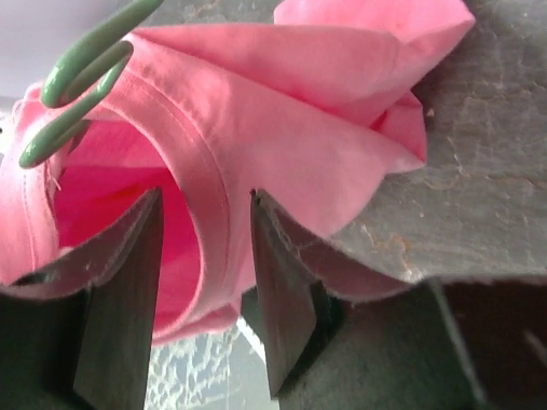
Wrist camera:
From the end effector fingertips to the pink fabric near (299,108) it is 70 mm.
